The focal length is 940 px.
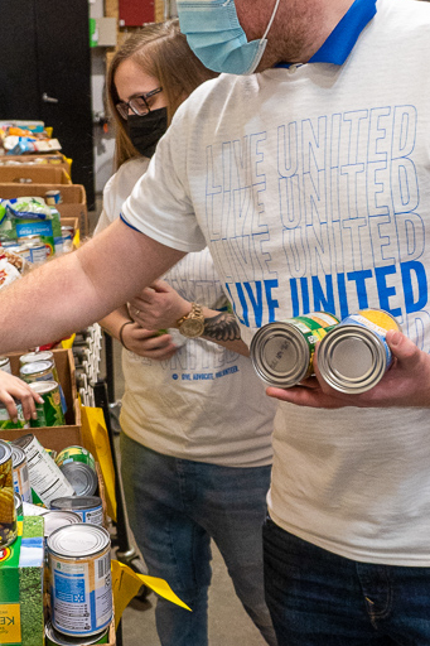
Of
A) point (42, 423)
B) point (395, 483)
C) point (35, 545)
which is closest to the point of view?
point (35, 545)

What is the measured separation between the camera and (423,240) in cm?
126

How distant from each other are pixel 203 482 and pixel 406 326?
2.80 feet

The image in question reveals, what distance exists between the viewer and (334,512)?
1413 millimetres

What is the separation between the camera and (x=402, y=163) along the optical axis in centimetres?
124

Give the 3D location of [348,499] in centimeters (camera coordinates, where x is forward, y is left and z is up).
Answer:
(139, -20, -26)

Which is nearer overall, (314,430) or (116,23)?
(314,430)

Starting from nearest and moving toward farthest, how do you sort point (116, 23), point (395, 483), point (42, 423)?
point (395, 483)
point (42, 423)
point (116, 23)

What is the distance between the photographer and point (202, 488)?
79.7 inches

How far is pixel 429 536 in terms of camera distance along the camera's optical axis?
134cm

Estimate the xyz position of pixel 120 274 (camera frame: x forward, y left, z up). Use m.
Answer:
(1.59, 0.16, 0.08)

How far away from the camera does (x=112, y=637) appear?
45.0 inches

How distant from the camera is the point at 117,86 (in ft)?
6.82

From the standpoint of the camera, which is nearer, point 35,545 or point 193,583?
point 35,545

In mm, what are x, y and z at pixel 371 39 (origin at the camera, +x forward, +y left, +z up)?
(1309, -213, 383)

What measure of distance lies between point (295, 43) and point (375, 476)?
2.03ft

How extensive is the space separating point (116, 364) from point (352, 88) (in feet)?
15.8

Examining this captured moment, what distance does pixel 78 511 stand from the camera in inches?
54.6

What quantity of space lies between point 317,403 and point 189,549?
3.75 ft

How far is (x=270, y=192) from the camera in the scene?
4.43 ft

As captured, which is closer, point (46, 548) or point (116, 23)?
point (46, 548)

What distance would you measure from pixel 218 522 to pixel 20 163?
3.99 m

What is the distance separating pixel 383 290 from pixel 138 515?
1099 mm
